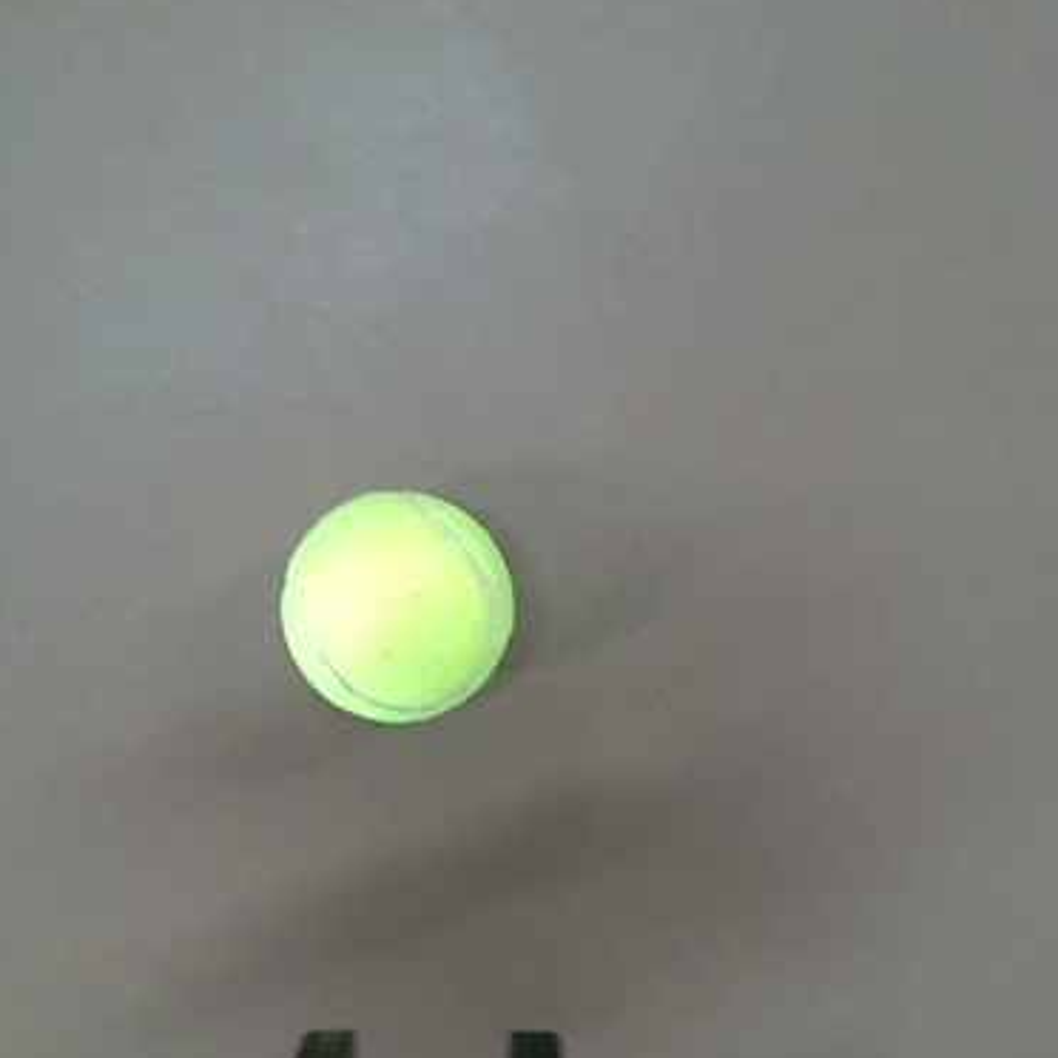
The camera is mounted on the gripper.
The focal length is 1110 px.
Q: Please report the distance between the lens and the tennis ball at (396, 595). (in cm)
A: Around 29.8 centimeters.
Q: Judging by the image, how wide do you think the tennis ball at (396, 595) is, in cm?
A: Around 6.5 centimeters.
